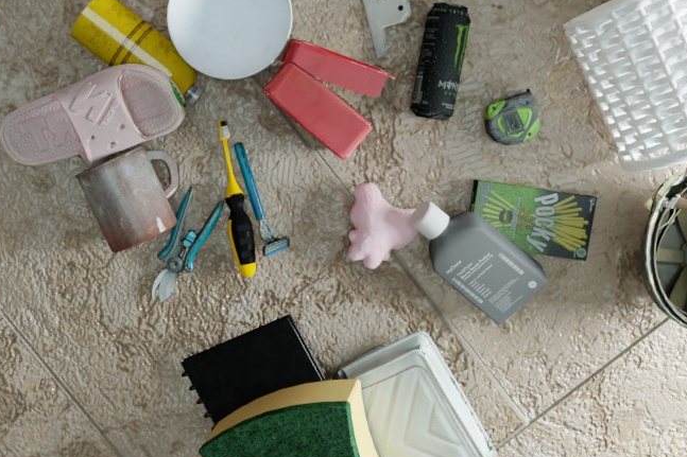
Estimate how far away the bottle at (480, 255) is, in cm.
117.4
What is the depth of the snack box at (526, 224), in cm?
120.7
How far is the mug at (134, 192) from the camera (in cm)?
117.4
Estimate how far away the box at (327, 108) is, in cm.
112.7
